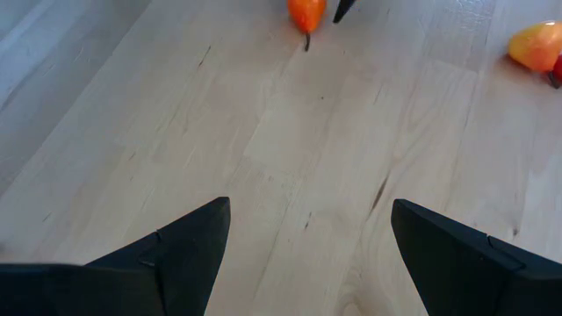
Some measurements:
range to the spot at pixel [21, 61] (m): 0.233
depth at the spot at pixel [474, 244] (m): 0.069
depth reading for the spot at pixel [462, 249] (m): 0.069
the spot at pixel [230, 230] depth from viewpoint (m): 0.185
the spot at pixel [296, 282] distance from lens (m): 0.174
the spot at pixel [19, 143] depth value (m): 0.208
